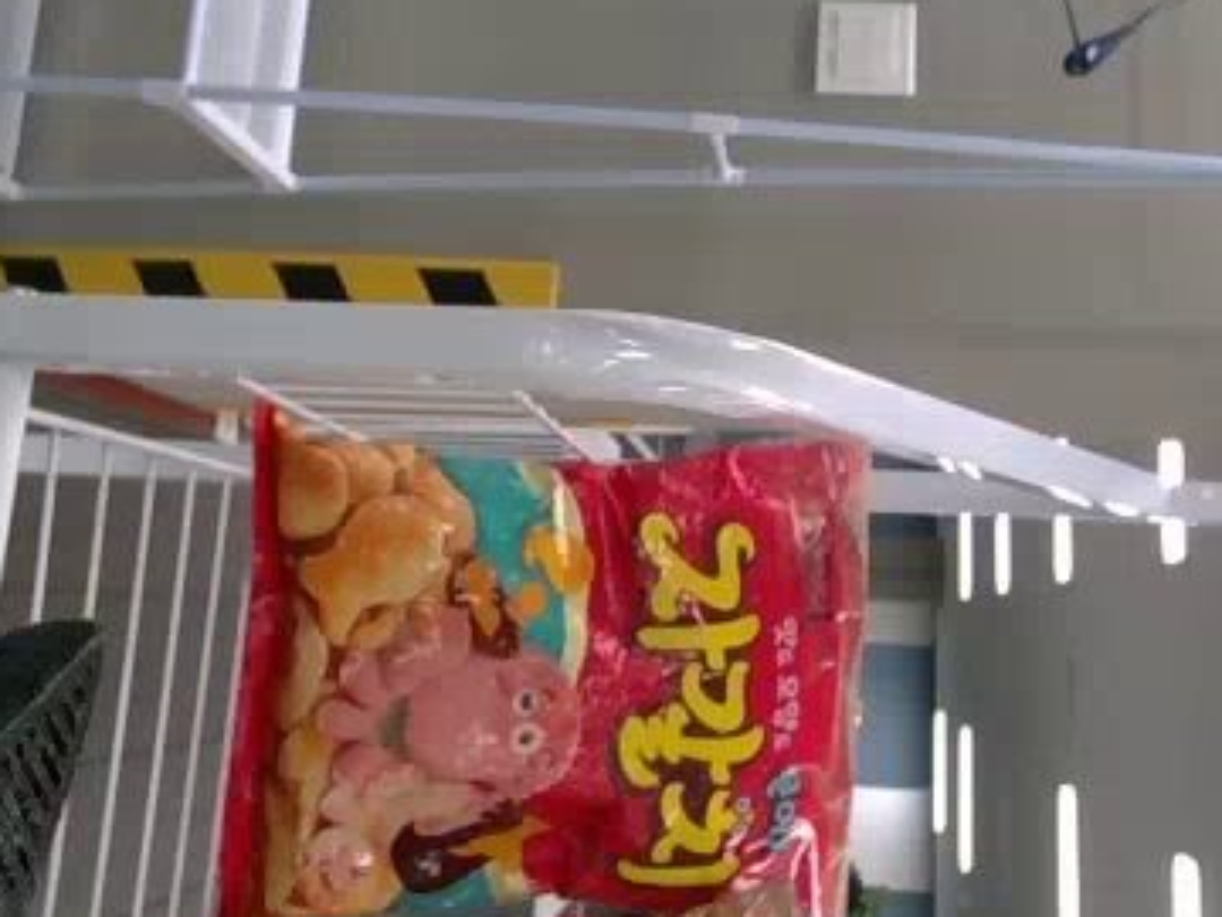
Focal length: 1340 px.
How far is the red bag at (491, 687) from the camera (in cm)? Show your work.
True size ~ 20.8 cm
Edges: (244, 675), (854, 705)
Size in pixels = sqrt((854 - 244)**2 + (705 - 675)**2) = 611 px
Distance from the camera = focal length * true size / size in pixels = 1340 * 20.8 / 611 = 45.6 cm
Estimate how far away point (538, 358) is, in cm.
27.7
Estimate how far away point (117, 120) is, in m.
1.788
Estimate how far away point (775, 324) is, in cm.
159.8
